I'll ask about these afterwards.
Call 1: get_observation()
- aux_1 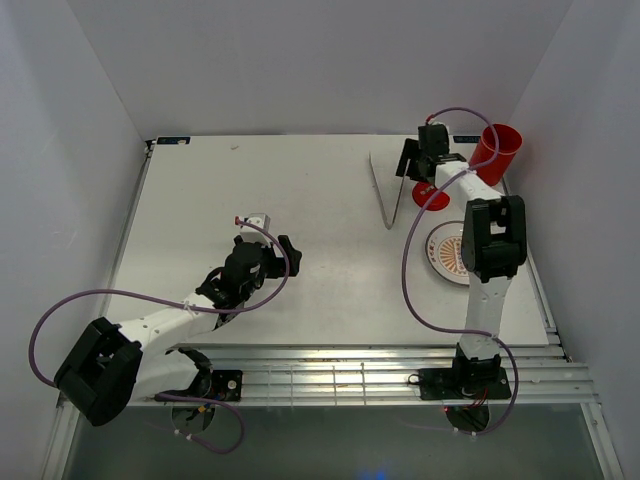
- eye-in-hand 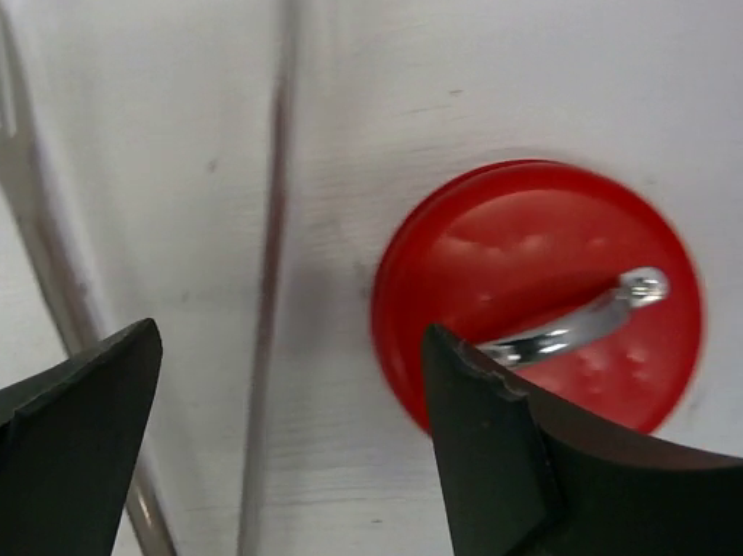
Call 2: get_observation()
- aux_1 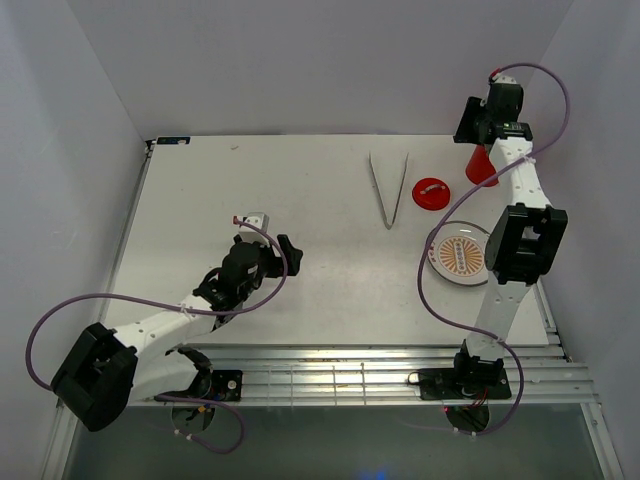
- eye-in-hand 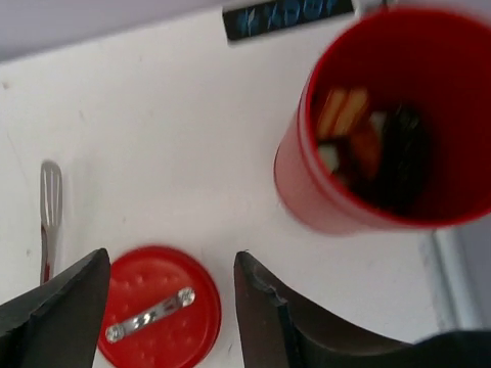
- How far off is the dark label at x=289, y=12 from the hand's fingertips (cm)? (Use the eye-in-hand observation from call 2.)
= 29.2
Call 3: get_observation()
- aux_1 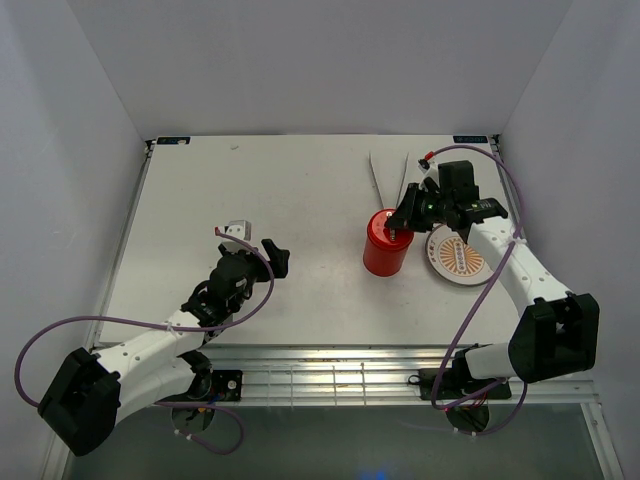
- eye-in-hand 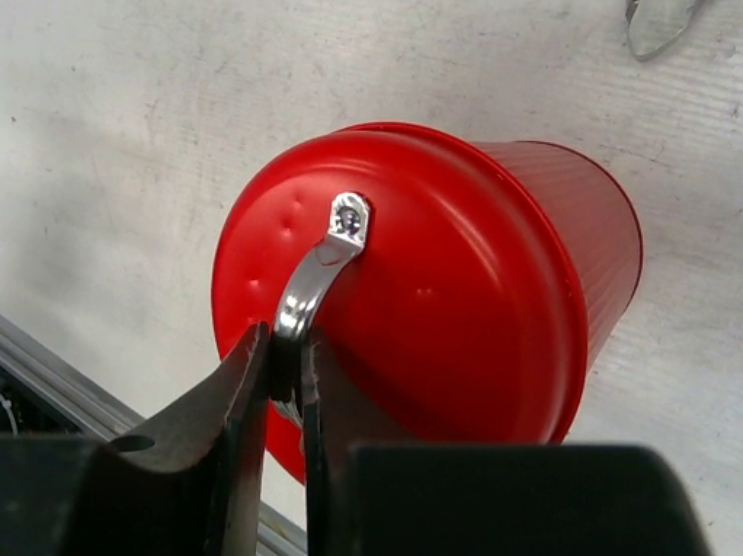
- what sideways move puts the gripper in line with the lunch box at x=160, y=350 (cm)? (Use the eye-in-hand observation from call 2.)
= 1.6 left
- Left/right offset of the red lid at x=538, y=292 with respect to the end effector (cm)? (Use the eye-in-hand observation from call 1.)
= 7.8 right
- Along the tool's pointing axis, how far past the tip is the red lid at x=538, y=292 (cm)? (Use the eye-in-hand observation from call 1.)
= 2.9
